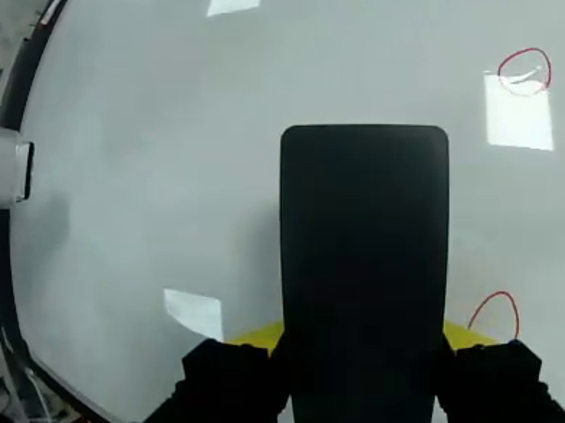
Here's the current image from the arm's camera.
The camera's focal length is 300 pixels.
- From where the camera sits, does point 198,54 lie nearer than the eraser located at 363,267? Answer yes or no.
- no
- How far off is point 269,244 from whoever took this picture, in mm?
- about 167 millimetres
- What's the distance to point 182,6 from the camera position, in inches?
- about 7.9 inches
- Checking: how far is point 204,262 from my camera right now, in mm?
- about 180 millimetres
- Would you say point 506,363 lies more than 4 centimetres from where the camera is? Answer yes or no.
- yes
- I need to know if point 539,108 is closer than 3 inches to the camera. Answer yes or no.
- no
